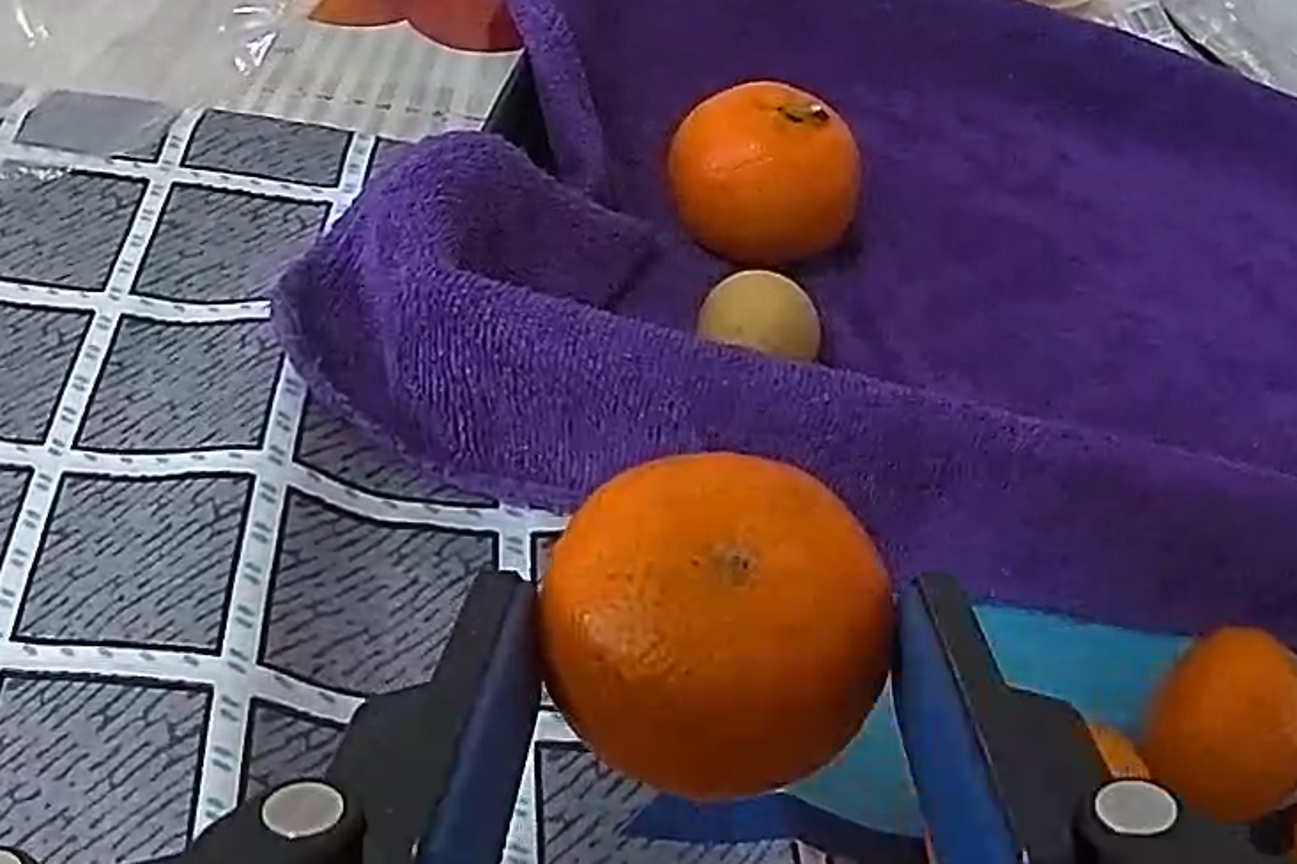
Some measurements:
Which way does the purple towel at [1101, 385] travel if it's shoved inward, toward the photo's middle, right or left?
left
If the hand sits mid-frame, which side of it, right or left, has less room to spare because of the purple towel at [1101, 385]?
right
